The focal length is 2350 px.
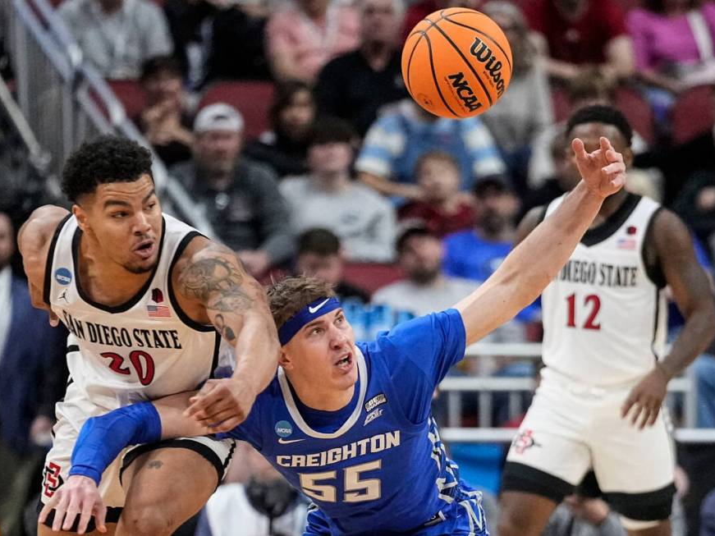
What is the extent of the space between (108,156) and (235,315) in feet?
3.81

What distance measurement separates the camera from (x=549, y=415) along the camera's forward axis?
38.6ft

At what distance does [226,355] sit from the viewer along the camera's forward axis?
9723mm

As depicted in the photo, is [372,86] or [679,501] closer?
[679,501]

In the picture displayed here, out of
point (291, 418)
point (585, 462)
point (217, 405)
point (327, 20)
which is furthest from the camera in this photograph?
point (327, 20)

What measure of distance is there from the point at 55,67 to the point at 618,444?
6774 mm

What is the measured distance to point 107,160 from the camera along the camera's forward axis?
30.2ft

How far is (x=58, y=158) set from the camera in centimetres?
1719

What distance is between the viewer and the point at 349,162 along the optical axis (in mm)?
18180

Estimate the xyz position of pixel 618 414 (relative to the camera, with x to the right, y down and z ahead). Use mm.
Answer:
(1293, 728, 11663)

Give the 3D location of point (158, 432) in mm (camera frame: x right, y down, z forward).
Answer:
(-785, 652, 9296)

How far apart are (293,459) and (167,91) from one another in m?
9.64

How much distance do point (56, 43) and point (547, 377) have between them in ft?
21.8

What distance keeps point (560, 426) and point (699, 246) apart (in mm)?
5973

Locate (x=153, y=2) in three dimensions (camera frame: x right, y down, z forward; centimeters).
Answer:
(-181, -235, 2086)

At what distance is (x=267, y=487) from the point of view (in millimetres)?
14039

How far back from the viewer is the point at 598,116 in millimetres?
11643

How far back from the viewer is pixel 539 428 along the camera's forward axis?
1175 centimetres

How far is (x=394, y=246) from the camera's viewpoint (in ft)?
59.2

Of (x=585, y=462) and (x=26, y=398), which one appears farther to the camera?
(x=26, y=398)

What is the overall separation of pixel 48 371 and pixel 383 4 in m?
5.17

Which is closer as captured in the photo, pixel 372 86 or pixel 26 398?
pixel 26 398

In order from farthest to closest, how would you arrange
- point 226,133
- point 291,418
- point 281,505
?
point 226,133 → point 281,505 → point 291,418
